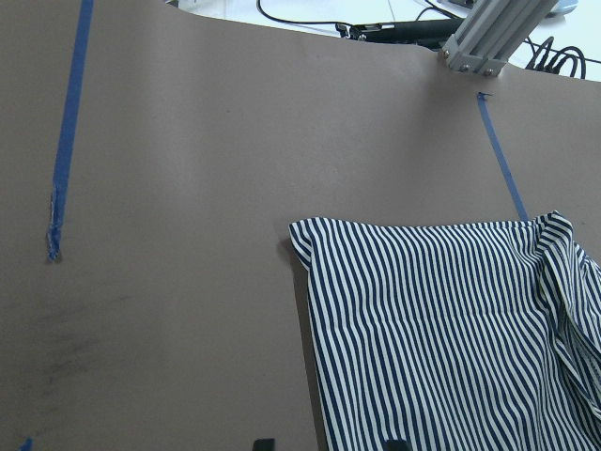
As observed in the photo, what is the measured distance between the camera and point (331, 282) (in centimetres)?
32.5

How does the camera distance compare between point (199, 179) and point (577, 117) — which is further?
point (577, 117)

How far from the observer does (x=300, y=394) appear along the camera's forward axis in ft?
0.949

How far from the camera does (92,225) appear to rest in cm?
30.1

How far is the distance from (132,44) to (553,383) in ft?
1.474

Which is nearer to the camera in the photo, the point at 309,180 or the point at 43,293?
the point at 43,293

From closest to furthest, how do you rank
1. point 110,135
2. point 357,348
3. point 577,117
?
point 357,348
point 110,135
point 577,117

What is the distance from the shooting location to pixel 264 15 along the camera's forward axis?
2.013 feet

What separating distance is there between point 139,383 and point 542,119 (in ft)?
1.615

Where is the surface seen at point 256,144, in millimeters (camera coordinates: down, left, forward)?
(-71, 38, 373)

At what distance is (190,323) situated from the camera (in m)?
0.290

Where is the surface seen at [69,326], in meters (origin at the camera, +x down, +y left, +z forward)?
(0.061, 0.142, 0.269)

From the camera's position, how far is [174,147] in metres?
0.348

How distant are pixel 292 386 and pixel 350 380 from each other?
40 mm

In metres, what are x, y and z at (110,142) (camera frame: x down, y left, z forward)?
(-0.066, 0.146, 0.334)

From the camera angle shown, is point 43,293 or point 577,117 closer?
point 43,293

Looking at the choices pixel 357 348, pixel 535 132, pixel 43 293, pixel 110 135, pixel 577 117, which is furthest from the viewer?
pixel 577 117

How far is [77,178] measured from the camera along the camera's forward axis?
31.4 centimetres

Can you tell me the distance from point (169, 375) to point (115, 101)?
0.724 feet

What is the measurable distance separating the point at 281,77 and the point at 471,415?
0.329 meters

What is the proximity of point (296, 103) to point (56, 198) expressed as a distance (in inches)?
8.53

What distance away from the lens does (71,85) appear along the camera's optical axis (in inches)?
13.68

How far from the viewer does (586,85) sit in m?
0.559
